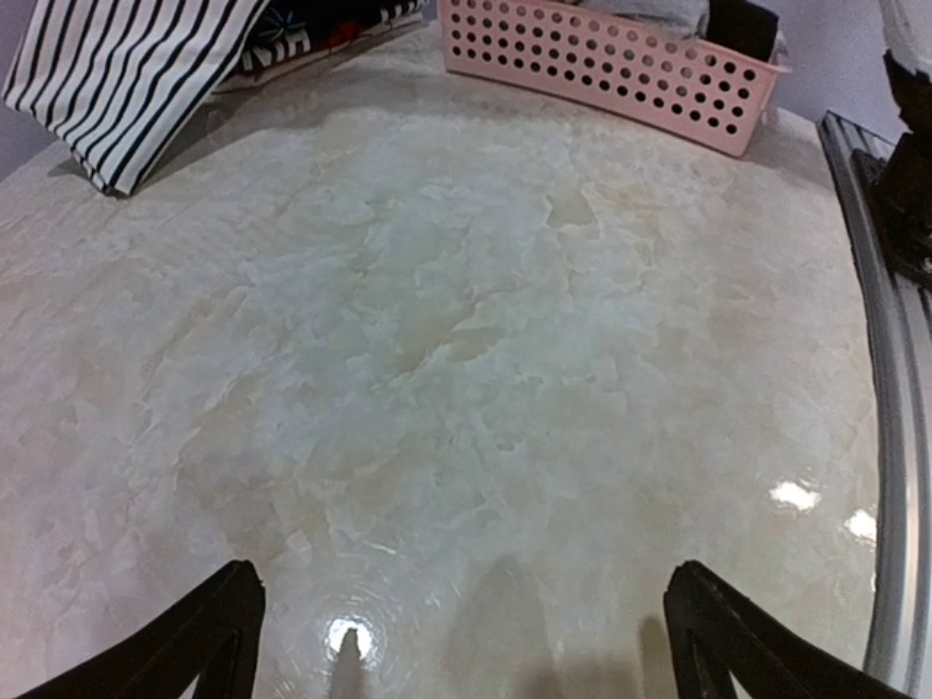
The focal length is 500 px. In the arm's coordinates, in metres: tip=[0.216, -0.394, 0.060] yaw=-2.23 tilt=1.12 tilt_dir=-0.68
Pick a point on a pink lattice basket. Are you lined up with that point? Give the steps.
Pink lattice basket: pixel (693, 88)
Spot straight below the gripper: (457, 629)
Gap right in the image ≈ 0.168 m
Gap up in the image ≈ 0.317 m
Image right, in the arm's axes = (cos(yaw), sin(yaw)) = (cos(-2.23), sin(-2.23)) = (-0.612, -0.790)
Image up, in the arm's axes = (-sin(yaw), cos(yaw)) = (0.790, -0.612)
Move = gap right * image right + gap up * image up = 0.168 * (-0.612, -0.790) + 0.317 * (0.790, -0.612) = (0.148, -0.327) m
Goal = tip + move = (0.216, -0.394) + (0.148, -0.327) = (0.364, -0.721) m
Length of the move = sqrt(0.148^2 + (-0.327)^2) = 0.359 m
Lined up (within 0.02 m)? 0.359 >= 0.02, so no
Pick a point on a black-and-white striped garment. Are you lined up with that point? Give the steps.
Black-and-white striped garment: pixel (111, 73)
Spot straight below the gripper: (457, 629)
Gap right in the image ≈ -0.263 m
Gap up in the image ≈ 0.306 m
Image right, in the arm's axes = (cos(yaw), sin(yaw)) = (cos(-2.23), sin(-2.23)) = (-0.612, -0.790)
Image up, in the arm's axes = (-sin(yaw), cos(yaw)) = (0.790, -0.612)
Move = gap right * image right + gap up * image up = -0.263 * (-0.612, -0.790) + 0.306 * (0.790, -0.612) = (0.403, 0.020) m
Goal = tip + move = (0.216, -0.394) + (0.403, 0.020) = (0.619, -0.374) m
Length of the move = sqrt(0.403^2 + 0.020^2) = 0.403 m
Lined up (within 0.02 m)? 0.403 >= 0.02, so no
